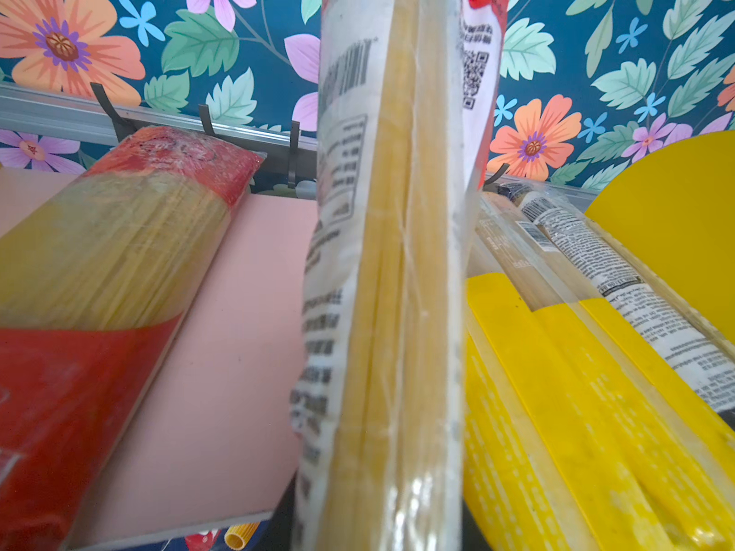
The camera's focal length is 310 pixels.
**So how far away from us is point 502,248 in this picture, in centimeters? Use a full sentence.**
Point 502,248 is at a depth of 22.3 cm.

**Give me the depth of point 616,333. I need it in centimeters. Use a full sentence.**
Seen from the camera, point 616,333 lies at a depth of 17.8 cm.

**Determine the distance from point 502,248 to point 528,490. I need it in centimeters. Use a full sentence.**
A straight line from point 502,248 to point 528,490 would be 15.2 cm long.

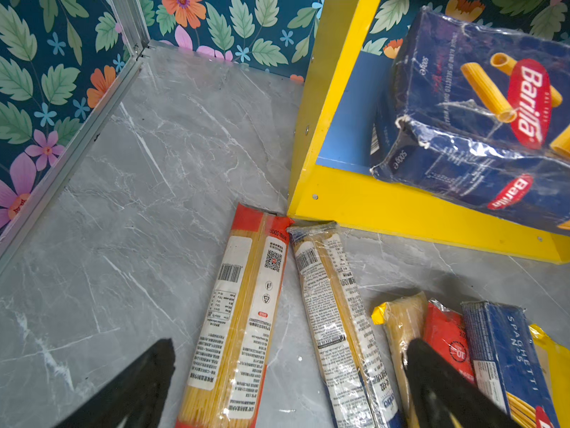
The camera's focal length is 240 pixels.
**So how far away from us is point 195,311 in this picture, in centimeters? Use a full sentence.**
Point 195,311 is at a depth of 30.6 cm.

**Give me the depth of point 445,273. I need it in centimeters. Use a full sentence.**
Seen from the camera, point 445,273 lies at a depth of 38.1 cm.

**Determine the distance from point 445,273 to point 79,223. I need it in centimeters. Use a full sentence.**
A straight line from point 445,273 to point 79,223 would be 54.8 cm long.

